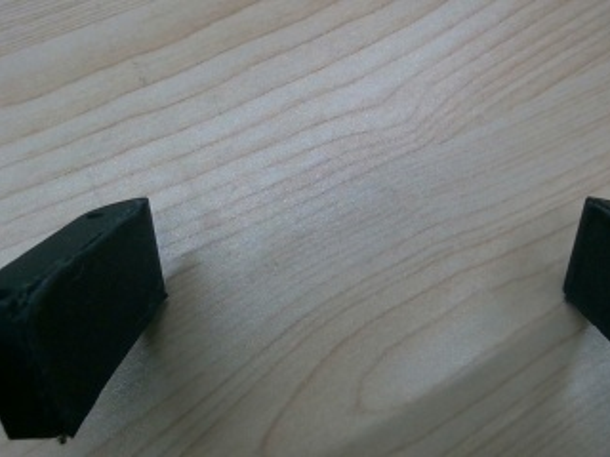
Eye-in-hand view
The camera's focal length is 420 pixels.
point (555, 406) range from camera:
9 cm
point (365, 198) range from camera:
11 cm
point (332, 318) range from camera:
10 cm
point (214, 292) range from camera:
11 cm
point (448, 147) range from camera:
12 cm
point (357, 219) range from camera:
11 cm
